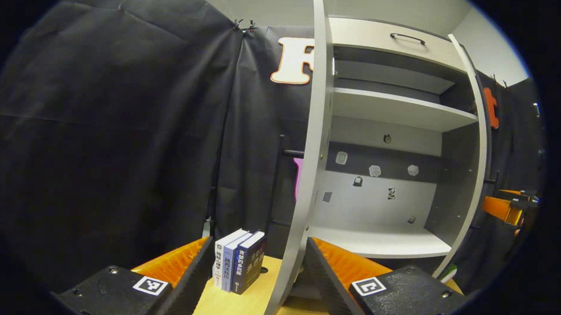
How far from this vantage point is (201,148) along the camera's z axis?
2.339 feet

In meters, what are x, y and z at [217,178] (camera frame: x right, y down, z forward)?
(-0.283, 0.107, 0.818)

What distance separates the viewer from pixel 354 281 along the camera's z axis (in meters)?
0.076

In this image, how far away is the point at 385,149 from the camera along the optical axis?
632 millimetres

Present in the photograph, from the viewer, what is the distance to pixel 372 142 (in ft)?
2.137

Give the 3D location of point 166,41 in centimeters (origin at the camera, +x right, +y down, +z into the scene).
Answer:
(-34.7, -42.0, 41.0)

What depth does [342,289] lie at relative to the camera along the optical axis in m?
0.069

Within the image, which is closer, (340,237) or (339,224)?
(340,237)

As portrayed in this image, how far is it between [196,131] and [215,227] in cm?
54.1

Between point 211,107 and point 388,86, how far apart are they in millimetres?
736

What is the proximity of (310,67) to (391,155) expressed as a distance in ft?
1.732

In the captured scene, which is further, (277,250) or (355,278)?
(277,250)

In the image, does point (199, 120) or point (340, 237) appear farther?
point (199, 120)

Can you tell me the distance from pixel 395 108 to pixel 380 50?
201 millimetres

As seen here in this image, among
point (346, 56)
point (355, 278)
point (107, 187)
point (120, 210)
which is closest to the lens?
point (355, 278)

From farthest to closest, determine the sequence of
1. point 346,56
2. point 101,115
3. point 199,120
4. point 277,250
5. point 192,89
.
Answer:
1. point 277,250
2. point 199,120
3. point 192,89
4. point 346,56
5. point 101,115

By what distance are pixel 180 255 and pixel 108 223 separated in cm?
51.5

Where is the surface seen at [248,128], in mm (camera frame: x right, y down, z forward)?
(-142, -148, 828)

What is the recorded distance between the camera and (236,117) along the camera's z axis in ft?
2.643

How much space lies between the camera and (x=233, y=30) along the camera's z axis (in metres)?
0.730

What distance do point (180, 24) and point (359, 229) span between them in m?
1.015

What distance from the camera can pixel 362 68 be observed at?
1.841 ft

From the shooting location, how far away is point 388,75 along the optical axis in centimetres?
55.3
